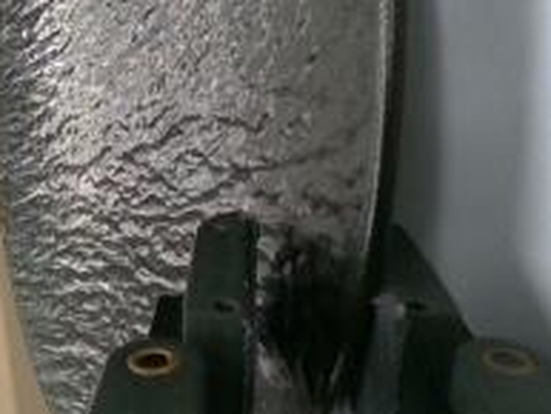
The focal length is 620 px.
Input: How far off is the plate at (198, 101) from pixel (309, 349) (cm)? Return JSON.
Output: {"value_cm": 6.2}
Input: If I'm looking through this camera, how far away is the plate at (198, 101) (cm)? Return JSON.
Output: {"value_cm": 13.0}
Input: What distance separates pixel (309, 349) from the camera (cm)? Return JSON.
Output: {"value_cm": 9.0}
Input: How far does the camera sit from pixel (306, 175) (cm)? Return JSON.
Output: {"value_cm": 9.3}
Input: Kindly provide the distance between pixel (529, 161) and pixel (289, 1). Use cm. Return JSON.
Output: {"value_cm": 4.2}
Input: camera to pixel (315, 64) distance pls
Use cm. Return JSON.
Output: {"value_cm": 9.1}
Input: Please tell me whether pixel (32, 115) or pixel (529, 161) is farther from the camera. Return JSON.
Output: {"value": "pixel (32, 115)"}
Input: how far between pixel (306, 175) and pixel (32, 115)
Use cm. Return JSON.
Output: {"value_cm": 14.3}
